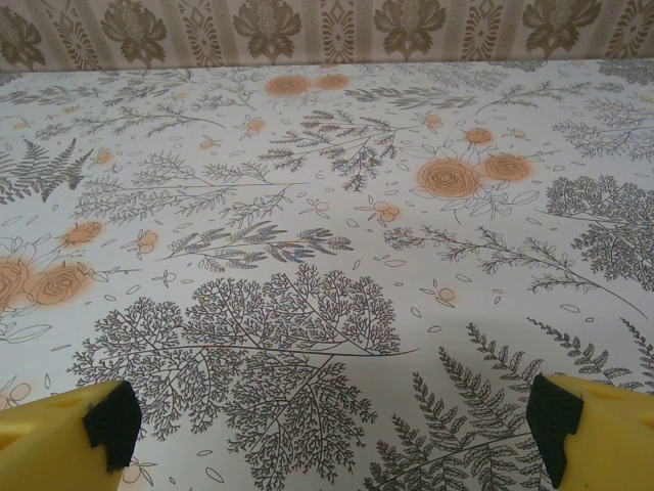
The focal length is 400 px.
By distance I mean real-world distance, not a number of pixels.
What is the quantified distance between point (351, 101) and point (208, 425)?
0.876 feet

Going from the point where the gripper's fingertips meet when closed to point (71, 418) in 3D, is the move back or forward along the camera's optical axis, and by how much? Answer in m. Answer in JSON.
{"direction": "back", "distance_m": 0.022}

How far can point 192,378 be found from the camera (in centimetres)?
18.0

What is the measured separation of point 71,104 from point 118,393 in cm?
36.9

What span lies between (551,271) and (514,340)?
0.050 meters

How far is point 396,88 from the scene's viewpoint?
0.345 m

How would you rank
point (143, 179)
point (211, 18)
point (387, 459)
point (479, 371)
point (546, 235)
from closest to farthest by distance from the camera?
point (387, 459)
point (479, 371)
point (546, 235)
point (143, 179)
point (211, 18)

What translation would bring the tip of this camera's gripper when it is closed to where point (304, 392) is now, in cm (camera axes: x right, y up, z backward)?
(-1.3, -2.8, -8.0)

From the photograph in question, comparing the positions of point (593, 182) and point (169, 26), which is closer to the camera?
point (593, 182)

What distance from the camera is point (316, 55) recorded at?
0.418 metres

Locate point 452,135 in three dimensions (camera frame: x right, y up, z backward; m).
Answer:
(0.090, 0.081, -0.295)

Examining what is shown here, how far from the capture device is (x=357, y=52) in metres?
0.413

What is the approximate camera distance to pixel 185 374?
182 millimetres

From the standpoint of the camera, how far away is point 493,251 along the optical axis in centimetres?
22.0

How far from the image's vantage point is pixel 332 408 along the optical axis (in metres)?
0.168

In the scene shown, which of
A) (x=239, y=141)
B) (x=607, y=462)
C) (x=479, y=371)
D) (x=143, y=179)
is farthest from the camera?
(x=239, y=141)

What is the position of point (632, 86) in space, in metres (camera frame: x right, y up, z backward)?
(0.250, 0.131, -0.326)

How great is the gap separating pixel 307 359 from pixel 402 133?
0.624 feet

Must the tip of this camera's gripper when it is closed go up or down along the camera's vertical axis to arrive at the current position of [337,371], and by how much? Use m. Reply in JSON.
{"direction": "down", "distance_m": 0.021}

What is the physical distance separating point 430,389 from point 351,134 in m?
0.198

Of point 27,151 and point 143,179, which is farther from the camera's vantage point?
point 27,151

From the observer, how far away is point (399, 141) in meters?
0.293

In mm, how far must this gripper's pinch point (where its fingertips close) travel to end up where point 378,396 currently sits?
85

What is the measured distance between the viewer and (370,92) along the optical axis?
0.343m

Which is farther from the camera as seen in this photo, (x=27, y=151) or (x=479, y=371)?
(x=27, y=151)

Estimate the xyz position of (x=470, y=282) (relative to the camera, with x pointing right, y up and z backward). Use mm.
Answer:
(73, -20, -207)

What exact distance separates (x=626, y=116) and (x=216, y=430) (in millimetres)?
350
